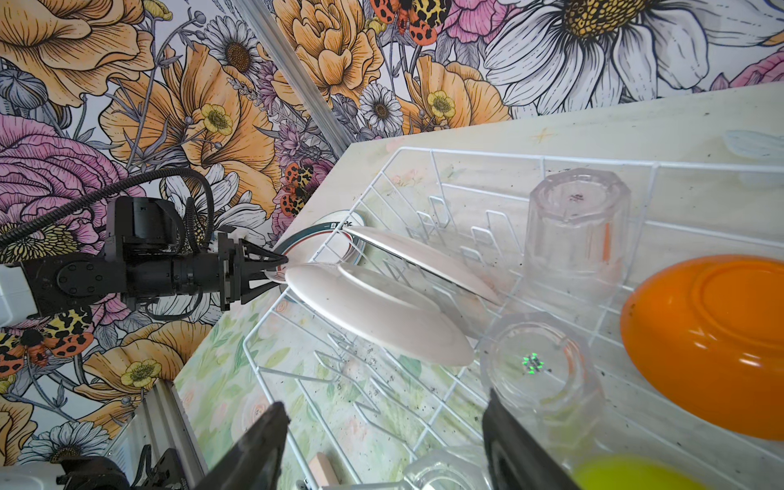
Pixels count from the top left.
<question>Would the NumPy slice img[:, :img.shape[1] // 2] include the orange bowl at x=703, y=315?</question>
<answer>no</answer>
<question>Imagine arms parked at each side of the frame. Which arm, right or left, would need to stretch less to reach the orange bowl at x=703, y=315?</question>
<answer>right</answer>
